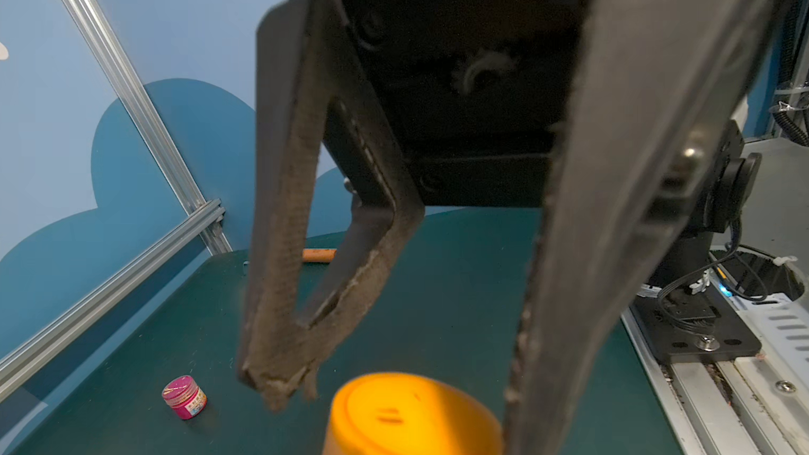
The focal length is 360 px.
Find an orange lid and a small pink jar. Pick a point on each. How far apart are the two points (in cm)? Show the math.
Orange lid: at (414, 435), depth ≈ 6.5 cm
Small pink jar: at (185, 395), depth ≈ 37.9 cm
Difference in the image plane ≈ 23.4 cm
Depth difference = 37.9 - 6.5 = 31.4 cm
Straight-line distance = sqrt(difference in the image plane^2 + depth difference^2) = sqrt(23.4^2 + 31.4^2) = 39.2 cm
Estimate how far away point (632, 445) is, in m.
0.25
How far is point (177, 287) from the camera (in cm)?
65.9
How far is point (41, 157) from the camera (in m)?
0.50
